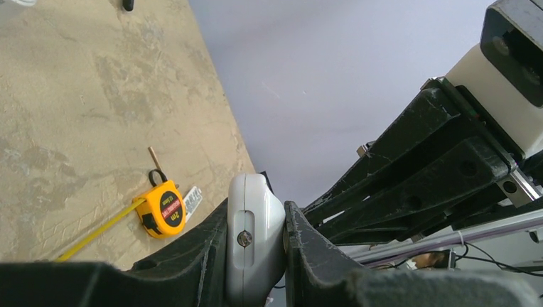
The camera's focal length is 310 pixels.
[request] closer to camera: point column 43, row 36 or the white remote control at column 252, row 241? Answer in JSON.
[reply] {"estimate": "white remote control at column 252, row 241"}
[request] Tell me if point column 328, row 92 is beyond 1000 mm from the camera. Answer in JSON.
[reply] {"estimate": false}
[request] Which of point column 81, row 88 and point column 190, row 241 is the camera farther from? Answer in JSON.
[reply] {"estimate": "point column 81, row 88"}
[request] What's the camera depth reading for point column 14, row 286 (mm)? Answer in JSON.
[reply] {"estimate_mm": 32}
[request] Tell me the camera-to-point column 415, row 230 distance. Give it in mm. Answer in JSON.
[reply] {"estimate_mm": 188}
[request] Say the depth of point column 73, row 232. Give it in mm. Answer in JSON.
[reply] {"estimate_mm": 238}
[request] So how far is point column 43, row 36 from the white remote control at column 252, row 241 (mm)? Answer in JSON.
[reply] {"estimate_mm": 288}
